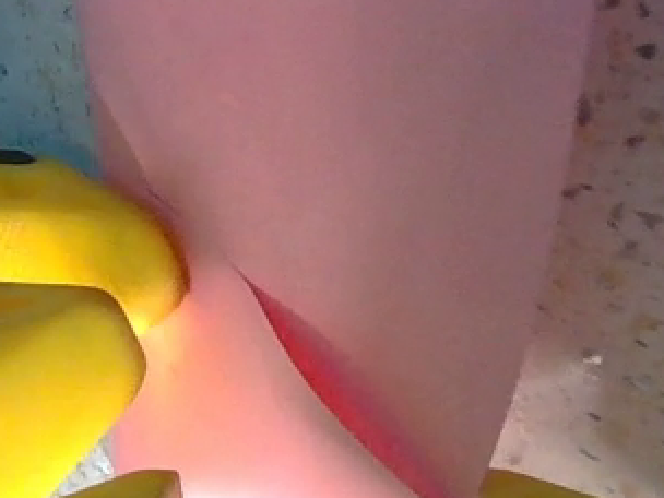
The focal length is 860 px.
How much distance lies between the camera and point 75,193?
0.14 metres

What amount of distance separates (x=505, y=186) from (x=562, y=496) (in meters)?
0.03

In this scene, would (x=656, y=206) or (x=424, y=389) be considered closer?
(x=656, y=206)

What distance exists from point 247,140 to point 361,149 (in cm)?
2.0

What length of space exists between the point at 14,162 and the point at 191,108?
43 millimetres

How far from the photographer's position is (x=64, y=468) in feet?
0.35

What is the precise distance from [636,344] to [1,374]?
2.78 inches

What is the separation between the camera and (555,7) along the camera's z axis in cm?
8.2

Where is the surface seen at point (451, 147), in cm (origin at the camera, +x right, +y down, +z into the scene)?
(1.3, -1.2, 9.7)

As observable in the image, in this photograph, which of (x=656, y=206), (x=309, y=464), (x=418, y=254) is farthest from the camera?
(x=309, y=464)

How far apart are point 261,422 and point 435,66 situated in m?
0.07

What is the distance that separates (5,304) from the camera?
104mm

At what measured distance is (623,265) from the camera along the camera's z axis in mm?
88

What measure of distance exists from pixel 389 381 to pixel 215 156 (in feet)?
0.13

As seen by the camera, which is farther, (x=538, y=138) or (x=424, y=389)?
(x=424, y=389)

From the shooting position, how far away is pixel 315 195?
112 mm

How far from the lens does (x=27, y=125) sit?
169 mm

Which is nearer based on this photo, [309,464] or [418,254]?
[418,254]

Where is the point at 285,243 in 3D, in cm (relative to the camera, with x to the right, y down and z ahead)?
(-0.7, -0.1, 11.9)

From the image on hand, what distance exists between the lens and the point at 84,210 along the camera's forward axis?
5.13 inches

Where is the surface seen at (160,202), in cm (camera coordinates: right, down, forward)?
(-2.7, -0.8, 13.5)

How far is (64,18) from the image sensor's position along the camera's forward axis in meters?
0.14

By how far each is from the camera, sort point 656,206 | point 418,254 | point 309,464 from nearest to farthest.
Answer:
1. point 656,206
2. point 418,254
3. point 309,464
